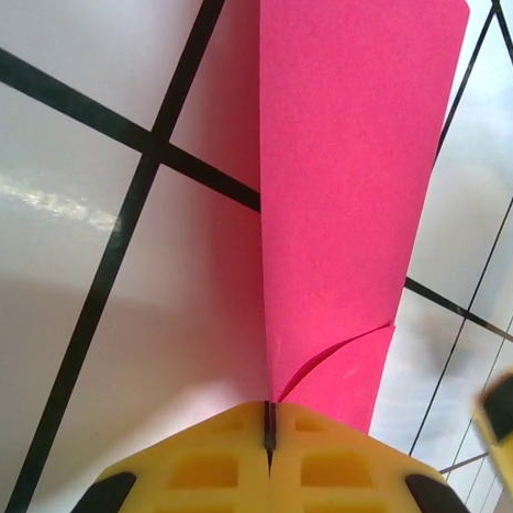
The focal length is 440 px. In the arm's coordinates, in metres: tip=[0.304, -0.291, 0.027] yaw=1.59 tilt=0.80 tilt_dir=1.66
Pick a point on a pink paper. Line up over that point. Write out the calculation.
Pink paper: pixel (357, 74)
Where the gripper would land: (217, 387)
Offset right in the picture ≈ 0.044 m
Offset up in the picture ≈ 0.069 m
Picture right, in the arm's axes = (cos(yaw), sin(yaw)) = (cos(1.59), sin(1.59)) = (-0.019, 1.000)
Picture up, in the arm's axes = (-sin(yaw), cos(yaw)) = (-1.000, -0.019)
Move = offset right · picture right + offset up · picture up = 0.044 · (-0.019, 1.000) + 0.069 · (-1.000, -0.019) = (-0.070, 0.043) m
New position = tip + move = (0.304, -0.291) + (-0.070, 0.043) = (0.234, -0.248) m
Length of the move = √((-0.070)² + 0.043²) = 0.082 m
Lined up already (within 0.02 m)? 0.082 ≥ 0.02, so no
